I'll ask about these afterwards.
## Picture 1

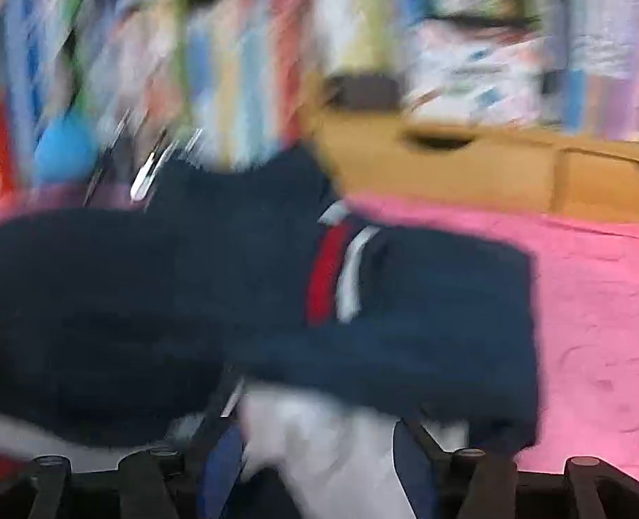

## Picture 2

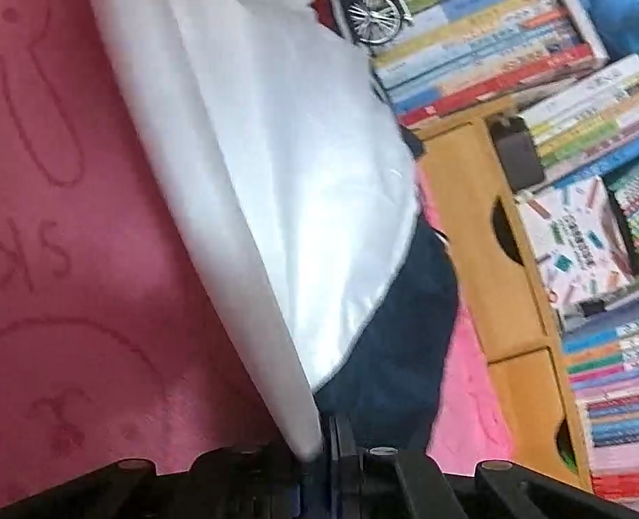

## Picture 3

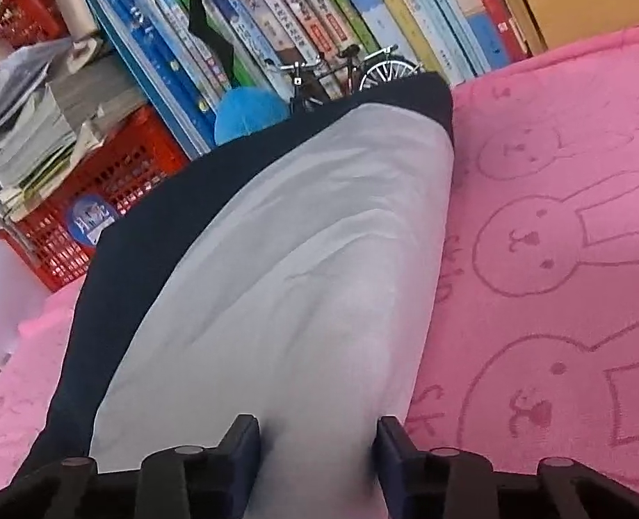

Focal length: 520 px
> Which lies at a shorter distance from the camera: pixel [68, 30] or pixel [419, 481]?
pixel [419, 481]
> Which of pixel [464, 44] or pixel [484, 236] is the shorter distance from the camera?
pixel [484, 236]
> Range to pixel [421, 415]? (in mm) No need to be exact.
192
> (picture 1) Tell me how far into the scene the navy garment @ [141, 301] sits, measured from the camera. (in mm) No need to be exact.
307
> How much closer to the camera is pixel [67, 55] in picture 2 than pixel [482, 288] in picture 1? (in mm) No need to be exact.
156
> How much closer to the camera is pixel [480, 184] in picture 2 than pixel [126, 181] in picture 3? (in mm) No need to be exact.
81
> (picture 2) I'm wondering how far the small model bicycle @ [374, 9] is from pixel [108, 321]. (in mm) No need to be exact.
484
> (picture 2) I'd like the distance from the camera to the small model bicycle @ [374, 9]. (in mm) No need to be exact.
509
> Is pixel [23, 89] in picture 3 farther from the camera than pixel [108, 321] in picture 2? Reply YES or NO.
YES
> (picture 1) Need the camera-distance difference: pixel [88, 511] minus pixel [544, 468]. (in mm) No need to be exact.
-137
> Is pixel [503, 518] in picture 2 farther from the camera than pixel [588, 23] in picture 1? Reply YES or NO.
NO
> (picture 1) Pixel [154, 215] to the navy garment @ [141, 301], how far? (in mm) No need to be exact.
108
